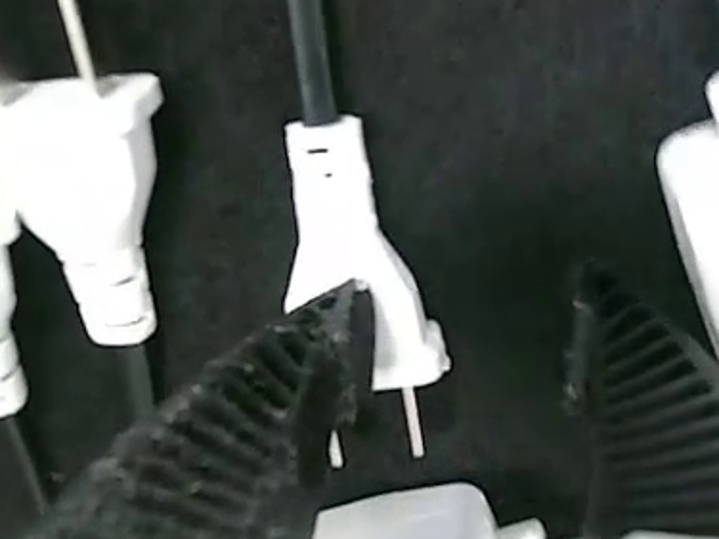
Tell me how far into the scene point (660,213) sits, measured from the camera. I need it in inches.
around 4.5 inches
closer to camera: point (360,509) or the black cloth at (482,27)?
the black cloth at (482,27)
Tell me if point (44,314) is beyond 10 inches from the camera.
no
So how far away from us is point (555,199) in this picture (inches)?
around 4.6 inches
